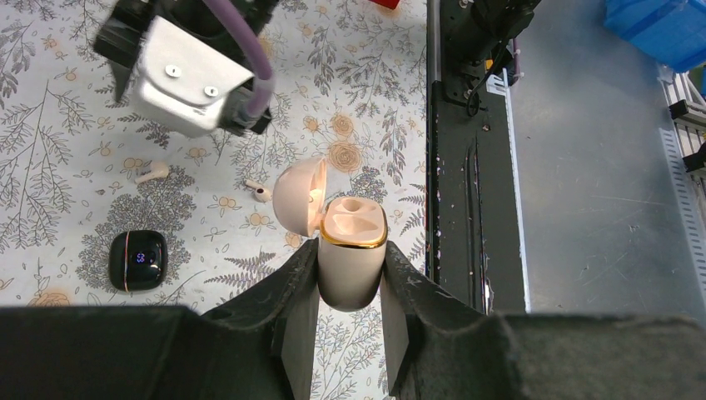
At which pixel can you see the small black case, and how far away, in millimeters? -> (137, 259), 306 mm
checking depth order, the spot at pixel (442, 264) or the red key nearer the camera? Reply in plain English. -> I don't see a red key.
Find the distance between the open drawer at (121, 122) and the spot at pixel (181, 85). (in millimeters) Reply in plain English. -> No open drawer in view, so I can't say.
